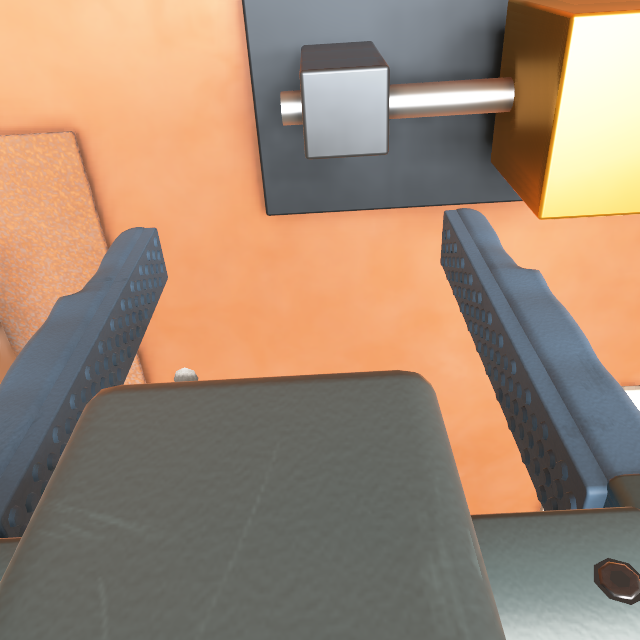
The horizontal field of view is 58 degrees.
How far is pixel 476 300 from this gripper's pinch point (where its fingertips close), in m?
0.058

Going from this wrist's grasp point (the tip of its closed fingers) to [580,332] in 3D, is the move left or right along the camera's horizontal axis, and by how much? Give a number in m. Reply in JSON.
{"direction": "right", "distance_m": 0.055}

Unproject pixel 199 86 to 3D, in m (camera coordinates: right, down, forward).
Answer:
(-0.071, -0.138, 0.338)

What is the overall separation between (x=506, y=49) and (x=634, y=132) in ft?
0.270

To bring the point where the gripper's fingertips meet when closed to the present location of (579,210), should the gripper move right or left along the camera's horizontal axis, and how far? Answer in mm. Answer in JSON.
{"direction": "right", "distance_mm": 117}

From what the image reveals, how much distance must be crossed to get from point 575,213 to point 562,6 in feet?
0.268

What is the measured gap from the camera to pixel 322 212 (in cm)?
37.1

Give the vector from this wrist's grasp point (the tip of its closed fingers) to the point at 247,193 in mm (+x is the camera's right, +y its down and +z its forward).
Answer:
(-42, -61, 208)

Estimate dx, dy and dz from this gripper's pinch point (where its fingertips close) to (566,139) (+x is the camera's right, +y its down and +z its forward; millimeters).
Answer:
(104, -50, 62)

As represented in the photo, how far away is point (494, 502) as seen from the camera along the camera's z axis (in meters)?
0.548

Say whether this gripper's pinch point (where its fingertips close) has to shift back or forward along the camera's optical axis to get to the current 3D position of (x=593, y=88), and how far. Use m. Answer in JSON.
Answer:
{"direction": "forward", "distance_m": 0.052}

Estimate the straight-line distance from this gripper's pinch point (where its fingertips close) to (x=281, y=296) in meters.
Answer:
0.252

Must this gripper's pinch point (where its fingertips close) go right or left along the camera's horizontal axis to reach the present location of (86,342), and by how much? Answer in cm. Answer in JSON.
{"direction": "left", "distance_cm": 4.2}

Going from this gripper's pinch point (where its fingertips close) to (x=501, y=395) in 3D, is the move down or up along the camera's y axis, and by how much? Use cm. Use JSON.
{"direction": "down", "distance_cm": 3.7}

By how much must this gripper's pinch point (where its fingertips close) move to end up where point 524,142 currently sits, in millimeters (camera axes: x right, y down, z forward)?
(98, -58, 93)

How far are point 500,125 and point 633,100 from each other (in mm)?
78

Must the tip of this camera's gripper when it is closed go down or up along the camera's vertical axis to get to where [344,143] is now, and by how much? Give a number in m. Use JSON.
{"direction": "up", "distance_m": 0.061}

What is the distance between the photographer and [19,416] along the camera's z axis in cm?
9.6

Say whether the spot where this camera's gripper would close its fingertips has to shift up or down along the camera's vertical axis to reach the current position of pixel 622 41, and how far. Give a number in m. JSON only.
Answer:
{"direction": "up", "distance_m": 0.080}

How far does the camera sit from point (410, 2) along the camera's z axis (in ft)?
1.003
